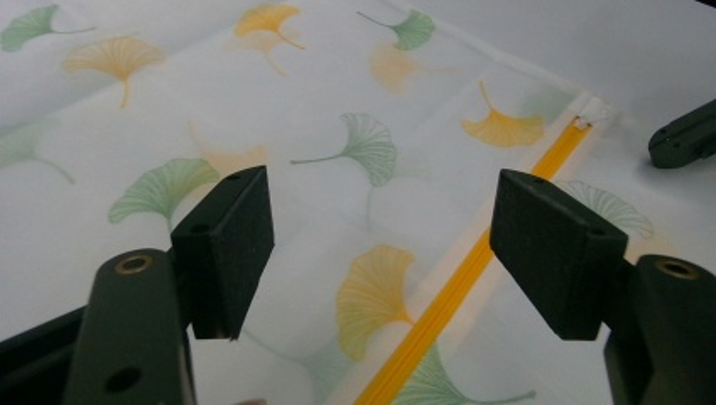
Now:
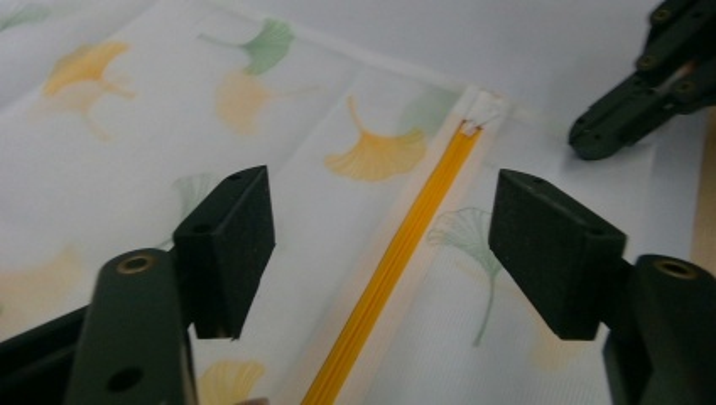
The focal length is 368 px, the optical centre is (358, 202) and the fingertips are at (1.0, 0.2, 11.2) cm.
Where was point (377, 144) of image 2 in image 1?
[503, 120]
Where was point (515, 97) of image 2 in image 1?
[620, 106]
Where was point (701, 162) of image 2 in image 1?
out of view
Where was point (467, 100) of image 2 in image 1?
[581, 101]
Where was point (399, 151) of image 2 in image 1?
[521, 129]
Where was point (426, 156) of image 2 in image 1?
[543, 137]
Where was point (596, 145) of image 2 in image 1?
[673, 154]
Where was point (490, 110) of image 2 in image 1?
[600, 113]
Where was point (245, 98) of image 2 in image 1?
[395, 66]
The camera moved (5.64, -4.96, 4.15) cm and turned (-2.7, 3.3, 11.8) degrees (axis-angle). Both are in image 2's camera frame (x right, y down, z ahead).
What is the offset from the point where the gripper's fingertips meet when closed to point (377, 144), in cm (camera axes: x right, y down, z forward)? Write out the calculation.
In image 1: (503, 120)
Lens distortion: small
Without the rotation = (503, 120) rotated by (2.7, -3.3, -11.8) degrees = (460, 78)
Shift in x = 460 - 377 = 83 px
Pixels from centre = 460 - 358 = 102 px
Depth = (focal length * move right - pixels from centre * move ahead) / shift = (368 * 5.64 - 102 * 4.15) / 83 = (2075.52 - 423.3) / 83 = 1652.22 / 83 = 19.9 cm
Right of the camera = (x - centre x) * depth / focal length = (377 - 358) * 19.9 / 368 = 1.0 cm
Down from the camera = (y - centre y) * depth / focal length = (144 - 202) * 19.9 / 368 = -3.1 cm
From the fingertips = (right, down, depth) - fingertips = (1.0, -3.1, 19.9) - (1.0, 0.2, 11.2) = (0.0, -3.3, 8.7) cm
Is that point where the fingertips would close? no
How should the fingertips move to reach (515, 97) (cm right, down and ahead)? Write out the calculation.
In image 1: (620, 106)
Lens distortion: small
Without the rotation = (620, 106) rotated by (2.7, -3.3, -11.8) degrees = (567, 43)
Shift in y = 43 - 97 = -54 px
Pixels from centre = 43 - 202 = -159 px
Depth = (focal length * move down - pixels from centre * move ahead) / shift = (368 * (-4.96) - (-159) * 4.15) / (-54) = (-1825.28 - (-659.85)) / (-54) = -1165.43 / (-54) = 21.6 cm
Right of the camera ≈ 9.4 cm
Down from the camera ≈ -6.3 cm
From the fingertips = (right, down, depth) - fingertips = (9.4, -6.3, 21.6) - (1.0, 0.2, 11.2) = (8.4, -6.5, 10.4) cm
Is that point where the fingertips would close? no
